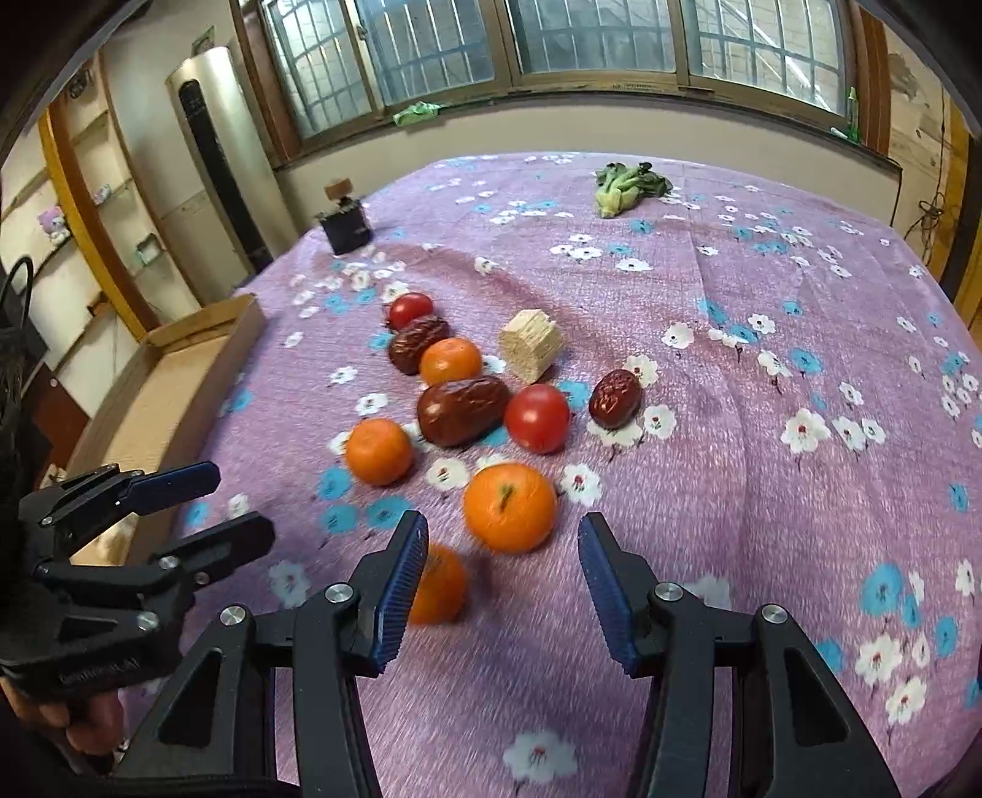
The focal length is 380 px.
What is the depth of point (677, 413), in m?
0.165
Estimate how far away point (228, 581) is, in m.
0.154
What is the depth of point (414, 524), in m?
0.109
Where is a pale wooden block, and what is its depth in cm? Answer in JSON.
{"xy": [529, 351], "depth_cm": 18.8}
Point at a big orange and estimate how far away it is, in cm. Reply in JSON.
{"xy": [508, 507], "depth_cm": 13.3}
